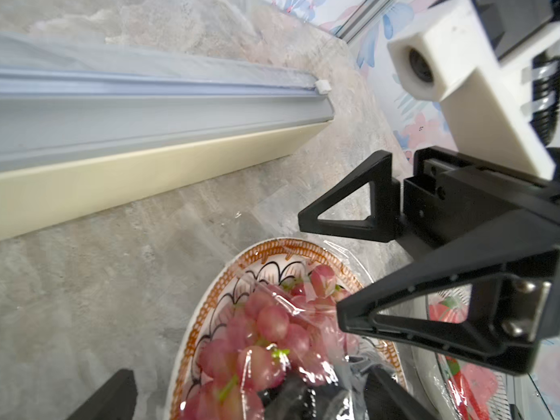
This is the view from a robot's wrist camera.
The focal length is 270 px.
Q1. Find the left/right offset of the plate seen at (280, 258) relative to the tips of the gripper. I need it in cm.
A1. Right by 1.8 centimeters.

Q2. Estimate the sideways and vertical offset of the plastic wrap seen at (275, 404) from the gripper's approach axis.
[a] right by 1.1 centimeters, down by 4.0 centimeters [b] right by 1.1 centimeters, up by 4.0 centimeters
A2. a

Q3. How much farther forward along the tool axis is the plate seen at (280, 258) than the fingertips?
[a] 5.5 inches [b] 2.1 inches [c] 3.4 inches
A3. c

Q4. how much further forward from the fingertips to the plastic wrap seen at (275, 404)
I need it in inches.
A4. 0.6 inches.

